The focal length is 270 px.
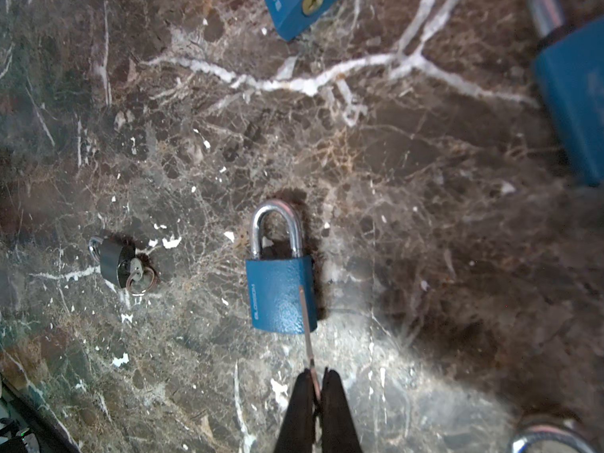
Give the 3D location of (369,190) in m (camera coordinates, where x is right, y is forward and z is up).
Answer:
(0.030, 0.117, 0.014)

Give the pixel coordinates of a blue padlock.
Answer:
[278,294]

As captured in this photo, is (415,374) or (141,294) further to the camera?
(141,294)

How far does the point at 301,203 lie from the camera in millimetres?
136

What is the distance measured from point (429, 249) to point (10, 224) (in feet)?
1.661

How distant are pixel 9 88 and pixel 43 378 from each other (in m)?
0.335

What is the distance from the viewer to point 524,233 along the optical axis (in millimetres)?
90

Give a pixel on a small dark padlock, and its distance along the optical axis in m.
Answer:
(118, 263), 0.211 m

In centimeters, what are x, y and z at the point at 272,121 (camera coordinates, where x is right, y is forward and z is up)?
(-1.5, 14.2, 5.1)

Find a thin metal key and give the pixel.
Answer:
(305, 320)

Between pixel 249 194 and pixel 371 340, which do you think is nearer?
pixel 371 340

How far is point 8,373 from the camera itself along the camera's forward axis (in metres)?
0.435

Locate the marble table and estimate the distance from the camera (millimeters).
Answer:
(431, 233), 105 millimeters

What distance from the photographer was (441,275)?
0.104 metres

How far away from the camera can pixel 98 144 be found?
0.237 m

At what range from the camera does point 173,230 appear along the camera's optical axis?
192 millimetres

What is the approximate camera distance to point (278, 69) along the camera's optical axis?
13.8 cm

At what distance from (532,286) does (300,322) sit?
0.092m

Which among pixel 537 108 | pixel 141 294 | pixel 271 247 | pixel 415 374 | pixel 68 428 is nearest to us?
pixel 537 108

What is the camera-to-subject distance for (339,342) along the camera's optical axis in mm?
130

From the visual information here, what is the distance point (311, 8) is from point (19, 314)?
51.6cm
